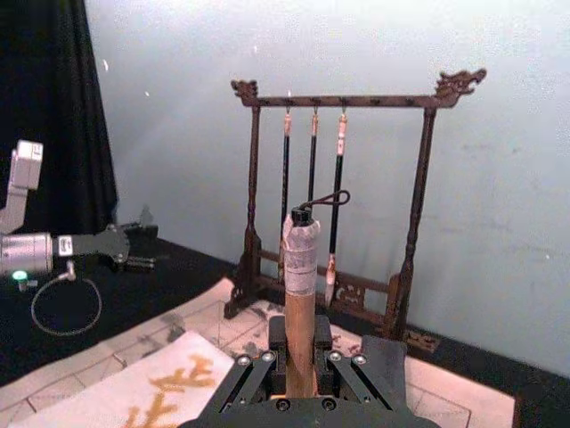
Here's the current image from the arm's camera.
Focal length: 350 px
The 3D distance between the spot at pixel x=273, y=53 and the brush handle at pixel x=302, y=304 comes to 0.592m.
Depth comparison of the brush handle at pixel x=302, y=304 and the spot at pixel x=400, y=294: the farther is the spot at pixel x=400, y=294.
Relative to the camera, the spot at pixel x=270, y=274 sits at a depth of 0.729m.
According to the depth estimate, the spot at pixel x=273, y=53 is 0.632m from the camera.
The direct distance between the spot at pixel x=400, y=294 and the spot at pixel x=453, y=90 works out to 0.246m.
